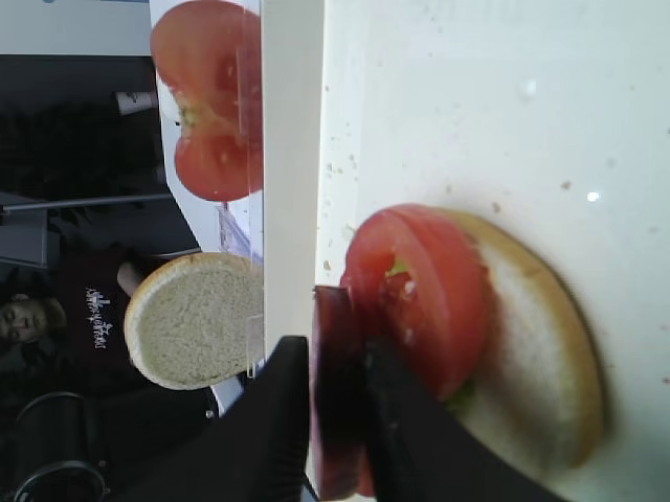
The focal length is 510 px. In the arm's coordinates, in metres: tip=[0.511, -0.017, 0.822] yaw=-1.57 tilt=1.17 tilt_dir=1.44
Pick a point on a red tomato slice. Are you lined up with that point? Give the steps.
Red tomato slice: pixel (429, 293)
Spot straight below the gripper: (500, 340)
Gap right in the picture ≈ 0.005 m (measured in the arm's xy plane; from this camera angle, the point appears left of the landing spot)
Gap up in the picture ≈ 0.019 m
Picture right, in the arm's axes = (cos(yaw), sin(yaw)) = (cos(-1.57), sin(-1.57)) = (0.001, -1.000)
Picture up, in the arm's axes = (-sin(yaw), cos(yaw)) = (1.000, 0.001)
Move = gap right × picture right + gap up × picture up = 0.005 × (0.001, -1.000) + 0.019 × (1.000, 0.001) = (0.019, -0.005) m
New position = tip + move = (0.511, -0.017) + (0.019, -0.005) = (0.530, -0.022) m
Length of the move = √(0.019² + (-0.005)²) = 0.01965 m
Lined up (within 0.02 m)? 0.01965 < 0.02, so yes
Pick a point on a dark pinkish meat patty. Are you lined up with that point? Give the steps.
Dark pinkish meat patty: pixel (337, 418)
Spot straight below the gripper: (500, 340)
Gap right in the picture ≈ 0.013 m (measured in the arm's xy plane; from this camera angle, the point appears left of the landing spot)
Gap up in the picture ≈ -0.001 m
Picture right, in the arm's axes = (cos(yaw), sin(yaw)) = (cos(-1.57), sin(-1.57)) = (0.001, -1.000)
Picture up, in the arm's axes = (-sin(yaw), cos(yaw)) = (1.000, 0.001)
Move = gap right × picture right + gap up × picture up = 0.013 × (0.001, -1.000) + (-0.001) × (1.000, 0.001) = (-0.001, -0.013) m
New position = tip + move = (0.511, -0.017) + (-0.001, -0.013) = (0.510, -0.030) m
Length of the move = √((-0.001)² + (-0.013)²) = 0.013 m
Lined up (within 0.02 m)? 0.013 < 0.02, so yes
